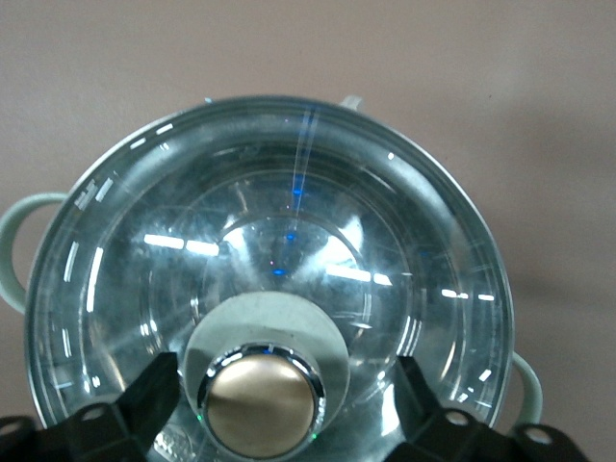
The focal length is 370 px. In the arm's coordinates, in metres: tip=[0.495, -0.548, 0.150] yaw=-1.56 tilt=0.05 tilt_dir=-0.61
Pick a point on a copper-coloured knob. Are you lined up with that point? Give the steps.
Copper-coloured knob: at (262, 409)
Where the gripper would land: (287, 376)
Gap right in the picture ≈ -0.008 m
Gap up in the picture ≈ 0.002 m
Picture right, in the arm's axes = (cos(yaw), sin(yaw)) = (cos(-1.56), sin(-1.56)) = (0.011, -1.000)
Picture up, in the arm's axes = (-sin(yaw), cos(yaw)) = (1.000, 0.011)
Move = gap right · picture right + gap up · picture up = -0.008 · (0.011, -1.000) + 0.002 · (1.000, 0.011) = (0.002, 0.008) m
Target = tip + move = (0.495, -0.548) + (0.002, 0.008) = (0.497, -0.540) m
Distance to move = √(0.002² + 0.008²) = 0.008 m
Lined up (within 0.02 m)? 0.008 < 0.02, so yes
